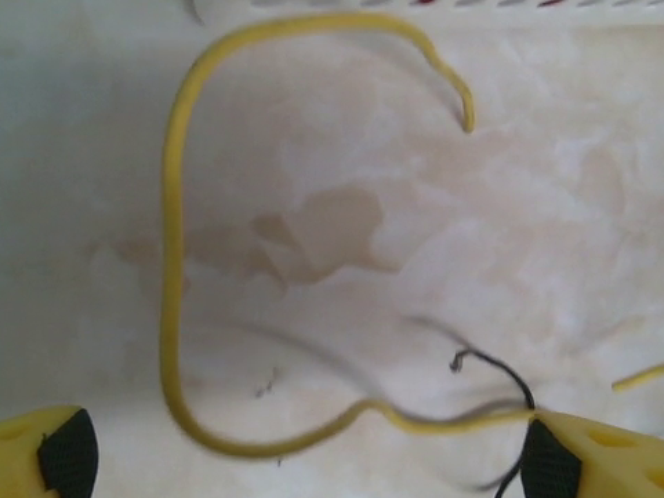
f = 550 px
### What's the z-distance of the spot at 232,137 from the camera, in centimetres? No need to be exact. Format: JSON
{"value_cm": 15}

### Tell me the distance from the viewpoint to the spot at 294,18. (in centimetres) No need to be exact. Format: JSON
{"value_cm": 15}

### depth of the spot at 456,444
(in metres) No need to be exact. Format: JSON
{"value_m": 0.17}

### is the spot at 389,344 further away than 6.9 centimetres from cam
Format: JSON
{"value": true}

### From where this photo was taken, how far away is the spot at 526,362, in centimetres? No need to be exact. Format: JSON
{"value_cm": 18}

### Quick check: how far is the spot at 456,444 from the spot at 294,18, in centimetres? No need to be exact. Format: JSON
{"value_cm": 13}

